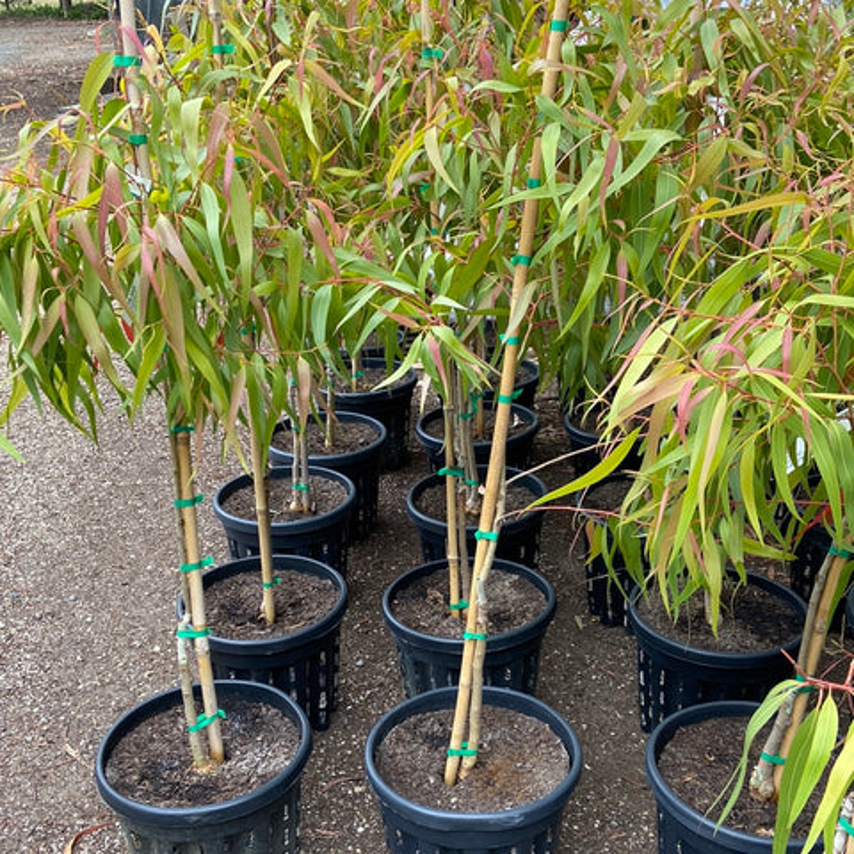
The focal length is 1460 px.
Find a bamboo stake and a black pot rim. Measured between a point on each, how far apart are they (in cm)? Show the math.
Bamboo stake: pixel (198, 596), depth ≈ 231.3 cm
Black pot rim: pixel (467, 819), depth ≈ 217.8 cm
Difference across the image ≈ 52.7 cm
Depth difference = 231.3 − 217.8 = 13.5 cm
Distance = √(difference across the image² + depth difference²) = √(52.7² + 13.5²) = 54.4 cm
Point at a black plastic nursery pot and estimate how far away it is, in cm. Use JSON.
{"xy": [707, 666], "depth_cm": 256.5}
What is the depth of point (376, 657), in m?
2.997
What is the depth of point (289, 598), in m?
2.849
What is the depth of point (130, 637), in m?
3.076
